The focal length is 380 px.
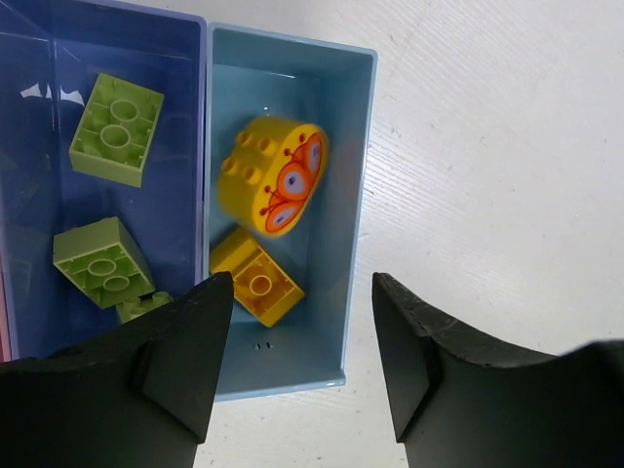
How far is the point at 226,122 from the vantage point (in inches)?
8.70

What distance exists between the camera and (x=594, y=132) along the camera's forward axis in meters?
0.314

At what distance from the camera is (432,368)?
71 millimetres

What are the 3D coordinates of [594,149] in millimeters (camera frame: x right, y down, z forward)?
(236, -76, 319)

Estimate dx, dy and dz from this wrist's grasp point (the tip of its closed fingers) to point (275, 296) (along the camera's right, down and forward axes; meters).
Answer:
(-0.018, 0.019, 0.085)

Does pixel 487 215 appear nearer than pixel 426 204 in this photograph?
No

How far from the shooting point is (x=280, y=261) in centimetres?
25.2

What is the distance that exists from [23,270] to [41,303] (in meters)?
0.025

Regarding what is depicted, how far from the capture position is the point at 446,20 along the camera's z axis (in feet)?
0.825

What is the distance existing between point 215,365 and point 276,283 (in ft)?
0.352

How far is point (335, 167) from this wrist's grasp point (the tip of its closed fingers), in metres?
0.084

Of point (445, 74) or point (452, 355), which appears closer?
point (452, 355)

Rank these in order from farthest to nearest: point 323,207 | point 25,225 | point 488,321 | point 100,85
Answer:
point 488,321 → point 323,207 → point 100,85 → point 25,225

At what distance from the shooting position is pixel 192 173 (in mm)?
221

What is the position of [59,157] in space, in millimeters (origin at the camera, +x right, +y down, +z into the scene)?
(-134, -43, 198)

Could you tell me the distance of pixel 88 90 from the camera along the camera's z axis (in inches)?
7.70

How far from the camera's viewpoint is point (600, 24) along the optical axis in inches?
11.47

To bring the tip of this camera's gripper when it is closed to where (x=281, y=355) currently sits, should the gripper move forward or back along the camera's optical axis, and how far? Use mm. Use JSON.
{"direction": "forward", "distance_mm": 68}

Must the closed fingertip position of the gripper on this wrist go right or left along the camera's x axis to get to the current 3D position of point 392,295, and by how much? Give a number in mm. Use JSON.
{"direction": "right", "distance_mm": 29}

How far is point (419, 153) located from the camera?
0.881 ft

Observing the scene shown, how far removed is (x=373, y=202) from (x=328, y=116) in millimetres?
72

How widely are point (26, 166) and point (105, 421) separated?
14.4cm

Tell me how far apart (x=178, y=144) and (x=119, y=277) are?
0.262 ft

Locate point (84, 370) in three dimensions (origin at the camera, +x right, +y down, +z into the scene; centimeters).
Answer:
(-3.5, 2.0, 5.8)

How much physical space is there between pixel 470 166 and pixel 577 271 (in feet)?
0.537

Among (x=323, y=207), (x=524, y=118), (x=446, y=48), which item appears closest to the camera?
(x=323, y=207)

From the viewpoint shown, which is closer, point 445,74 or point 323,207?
point 323,207
